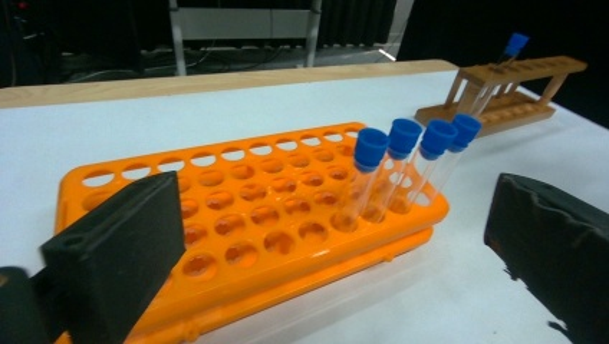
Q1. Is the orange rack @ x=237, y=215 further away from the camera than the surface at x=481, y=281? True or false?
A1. false

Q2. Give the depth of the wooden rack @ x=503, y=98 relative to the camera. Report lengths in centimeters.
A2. I'd say 48.2 centimeters.

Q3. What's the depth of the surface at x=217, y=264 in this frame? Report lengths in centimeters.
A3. Maybe 16.6 centimeters.

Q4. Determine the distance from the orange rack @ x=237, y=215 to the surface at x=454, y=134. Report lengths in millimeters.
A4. About 135 millimeters apart.

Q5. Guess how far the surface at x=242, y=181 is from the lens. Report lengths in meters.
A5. The depth is 0.218 meters.

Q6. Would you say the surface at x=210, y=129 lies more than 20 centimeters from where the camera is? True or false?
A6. true

